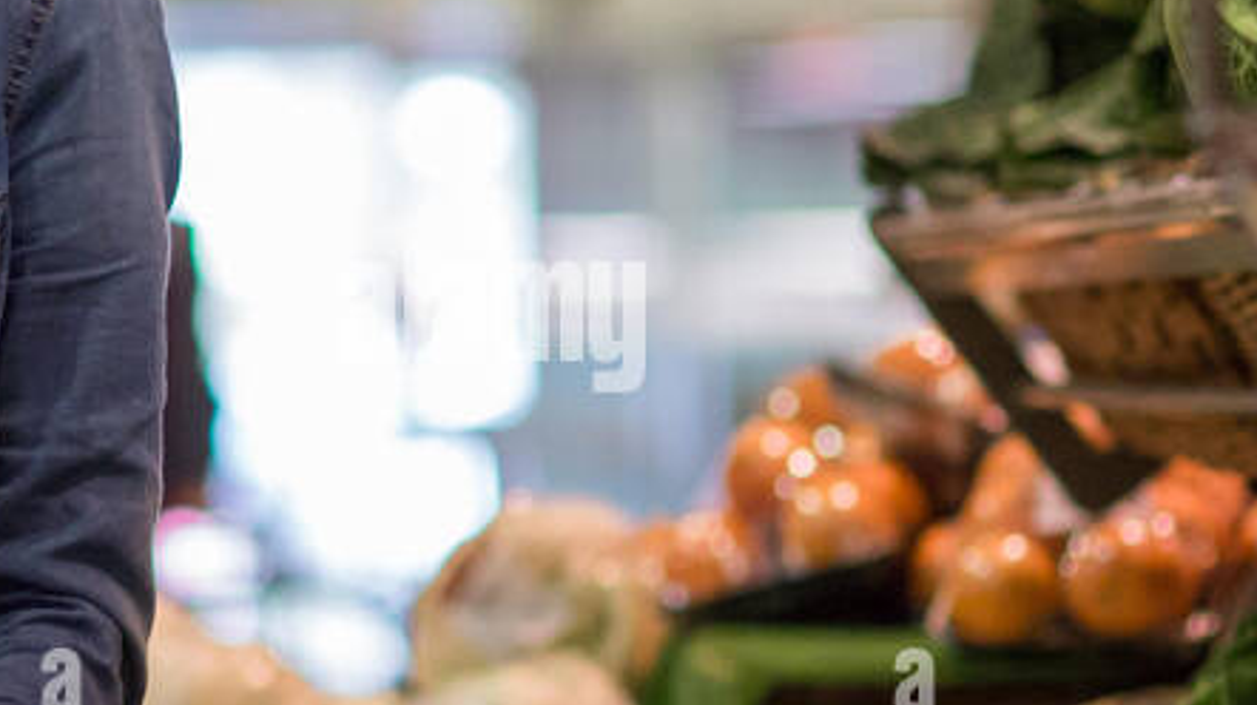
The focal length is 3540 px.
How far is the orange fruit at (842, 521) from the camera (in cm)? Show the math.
Opposite edges: (774, 513), (928, 513)
Physical size ≈ 17.5 cm
Size in the image = 928 - 774 = 154 px
Distance = focal length × physical size / size in the image = 3540 × 17.5 / 154 = 402.3 cm
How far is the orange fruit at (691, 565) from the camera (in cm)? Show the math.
Opposite edges: (646, 572), (747, 531)
Physical size ≈ 13.2 cm
Size in the image = √((747 - 646)² + (572 - 531)²) = 109 px
Distance = focal length × physical size / size in the image = 3540 × 13.2 / 109 = 428.7 cm
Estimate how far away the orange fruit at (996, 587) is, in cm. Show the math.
Opposite edges: (935, 591), (1062, 592)
Physical size ≈ 12.8 cm
Size in the image = √((1062 - 935)² + (592 - 591)²) = 127 px
Distance = focal length × physical size / size in the image = 3540 × 12.8 / 127 = 356.8 cm
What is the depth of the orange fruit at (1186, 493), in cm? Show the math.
Opposite edges: (1136, 486), (1237, 529)
Physical size ≈ 10.9 cm
Size in the image = √((1237 - 1136)² + (529 - 486)²) = 110 px
Distance = focal length × physical size / size in the image = 3540 × 10.9 / 110 = 350.8 cm
